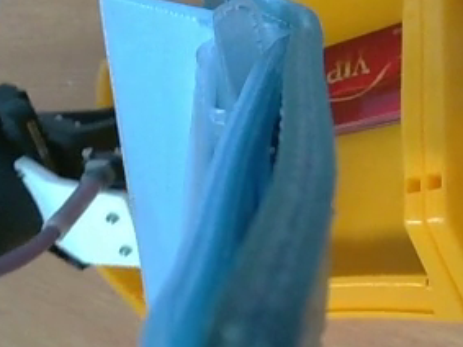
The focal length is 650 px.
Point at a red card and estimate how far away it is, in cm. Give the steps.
Location: (364, 74)
Edges: (363, 36), (363, 128)
Size in pixels = 128 - 36 = 92 px
Actual size ≈ 5.4 cm
Distance from the camera = focal length · actual size / size in pixels = 650 · 5.4 / 92 = 38.2 cm
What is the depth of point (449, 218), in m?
0.261
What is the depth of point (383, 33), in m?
0.363
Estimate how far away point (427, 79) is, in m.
0.268
